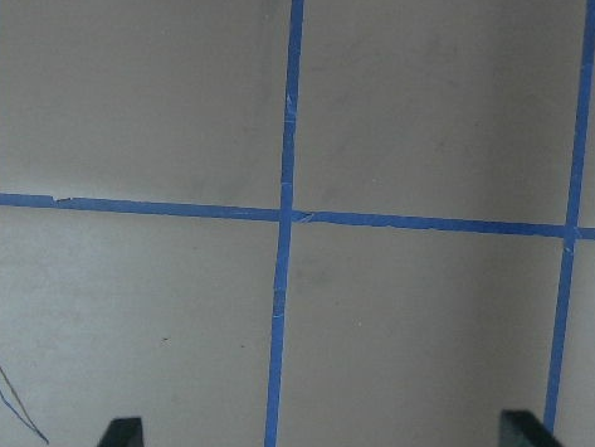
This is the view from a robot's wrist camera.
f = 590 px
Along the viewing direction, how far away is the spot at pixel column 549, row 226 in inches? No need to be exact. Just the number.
20

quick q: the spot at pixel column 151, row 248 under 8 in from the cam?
No

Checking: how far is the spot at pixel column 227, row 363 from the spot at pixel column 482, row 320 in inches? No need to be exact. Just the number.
9

